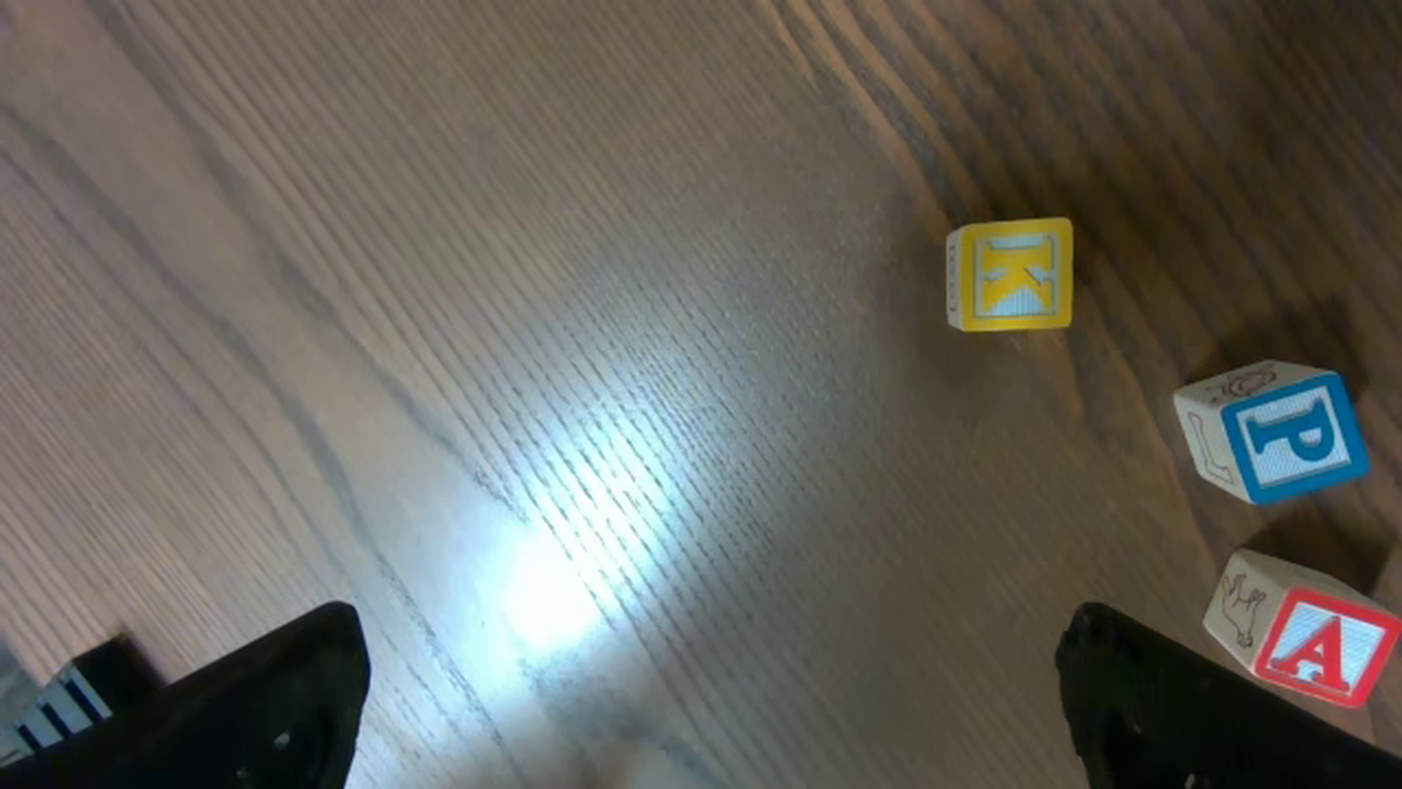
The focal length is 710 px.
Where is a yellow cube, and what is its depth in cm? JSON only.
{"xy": [1004, 255], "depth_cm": 19.8}
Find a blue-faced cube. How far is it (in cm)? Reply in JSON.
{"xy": [1267, 419], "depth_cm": 19.1}
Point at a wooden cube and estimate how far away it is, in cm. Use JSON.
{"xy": [1297, 625], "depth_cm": 19.7}
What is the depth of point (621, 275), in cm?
25.2
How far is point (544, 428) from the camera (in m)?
0.267
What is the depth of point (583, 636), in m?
0.278
